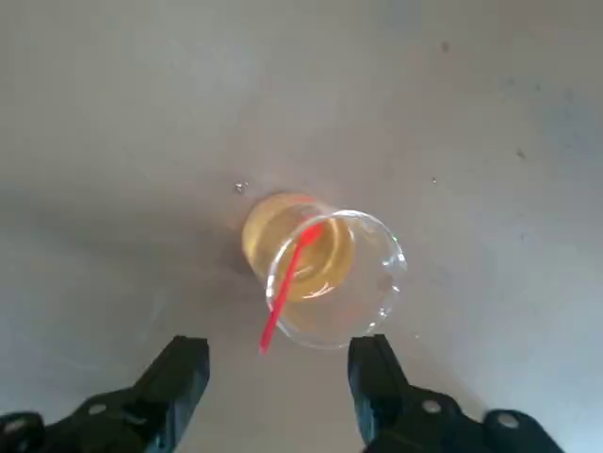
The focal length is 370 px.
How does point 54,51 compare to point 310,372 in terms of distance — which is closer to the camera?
point 54,51

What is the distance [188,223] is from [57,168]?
0.278 feet

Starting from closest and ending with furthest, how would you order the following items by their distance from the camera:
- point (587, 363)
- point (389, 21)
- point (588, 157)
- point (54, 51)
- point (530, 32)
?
point (54, 51) → point (389, 21) → point (530, 32) → point (588, 157) → point (587, 363)

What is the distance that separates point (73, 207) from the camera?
23.0cm

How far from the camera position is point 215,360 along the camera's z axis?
287mm

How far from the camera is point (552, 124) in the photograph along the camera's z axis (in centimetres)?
33.6

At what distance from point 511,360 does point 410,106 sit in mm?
301

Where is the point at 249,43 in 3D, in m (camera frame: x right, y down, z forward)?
(-0.036, -0.123, 0.240)

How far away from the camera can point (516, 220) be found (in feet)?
1.148

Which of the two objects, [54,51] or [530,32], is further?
[530,32]

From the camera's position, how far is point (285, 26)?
0.244 m

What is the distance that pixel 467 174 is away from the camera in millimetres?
319

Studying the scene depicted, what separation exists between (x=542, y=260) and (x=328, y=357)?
0.804 feet

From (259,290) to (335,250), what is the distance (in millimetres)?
68

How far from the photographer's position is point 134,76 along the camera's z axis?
0.224m

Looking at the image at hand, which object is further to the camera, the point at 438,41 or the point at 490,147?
the point at 490,147

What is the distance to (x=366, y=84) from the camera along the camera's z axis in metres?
0.271

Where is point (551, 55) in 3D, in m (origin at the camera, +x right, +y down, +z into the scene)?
(0.217, -0.154, 0.317)

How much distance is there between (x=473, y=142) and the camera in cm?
31.3

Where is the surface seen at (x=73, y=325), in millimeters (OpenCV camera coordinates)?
(-158, 65, 247)

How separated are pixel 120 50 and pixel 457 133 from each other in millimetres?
257

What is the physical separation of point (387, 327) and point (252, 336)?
0.124 m

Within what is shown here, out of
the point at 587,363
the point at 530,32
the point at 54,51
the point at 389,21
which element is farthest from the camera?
the point at 587,363
